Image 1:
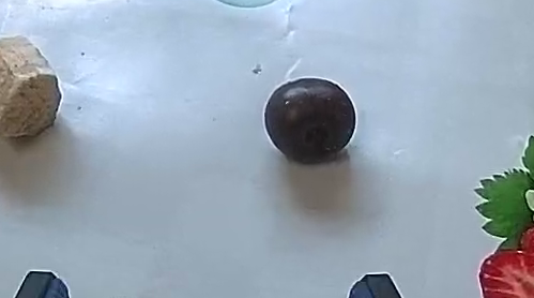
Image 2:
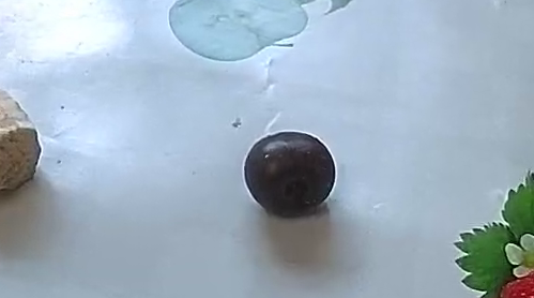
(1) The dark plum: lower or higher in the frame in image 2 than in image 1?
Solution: Lower.
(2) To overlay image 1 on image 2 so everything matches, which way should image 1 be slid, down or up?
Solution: Down.
